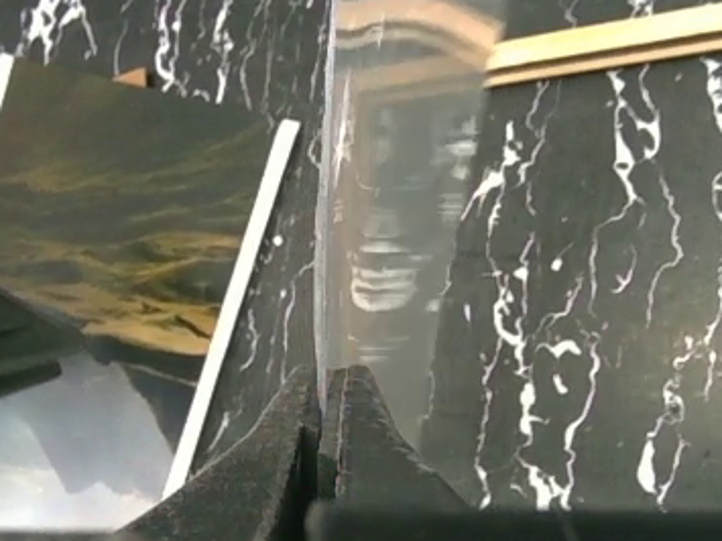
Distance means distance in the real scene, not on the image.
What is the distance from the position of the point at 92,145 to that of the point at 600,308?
1.324 ft

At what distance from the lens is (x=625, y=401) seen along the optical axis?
475 millimetres

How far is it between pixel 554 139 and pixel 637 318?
0.378 feet

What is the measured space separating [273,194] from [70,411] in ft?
0.735

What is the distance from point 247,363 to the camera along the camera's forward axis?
587 millimetres

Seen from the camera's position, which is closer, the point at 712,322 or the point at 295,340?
the point at 712,322

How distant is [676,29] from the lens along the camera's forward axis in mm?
485

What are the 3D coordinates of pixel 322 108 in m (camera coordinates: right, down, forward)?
(-0.025, -0.107, 0.589)

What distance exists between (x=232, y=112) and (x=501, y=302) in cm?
23.9

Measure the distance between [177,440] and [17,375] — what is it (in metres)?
0.113

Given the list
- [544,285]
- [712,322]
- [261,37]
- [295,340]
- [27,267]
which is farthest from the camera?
[27,267]

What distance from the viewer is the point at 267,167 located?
601mm

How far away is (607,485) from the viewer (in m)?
0.472

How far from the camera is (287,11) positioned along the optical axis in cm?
61.3

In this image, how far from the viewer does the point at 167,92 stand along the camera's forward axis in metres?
0.651

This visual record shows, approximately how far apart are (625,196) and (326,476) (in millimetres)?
429

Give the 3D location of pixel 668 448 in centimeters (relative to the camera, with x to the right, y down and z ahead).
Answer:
(16.2, 9.4, 46.1)

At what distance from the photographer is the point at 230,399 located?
23.17 inches

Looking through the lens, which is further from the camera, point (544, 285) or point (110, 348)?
point (110, 348)

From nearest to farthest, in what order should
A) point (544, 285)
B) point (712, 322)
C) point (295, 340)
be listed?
point (712, 322) → point (544, 285) → point (295, 340)

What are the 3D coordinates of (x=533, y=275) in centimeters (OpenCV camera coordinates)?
(10.0, 0.3, 50.8)

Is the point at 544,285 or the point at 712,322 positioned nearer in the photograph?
the point at 712,322

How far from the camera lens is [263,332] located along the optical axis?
1.918ft
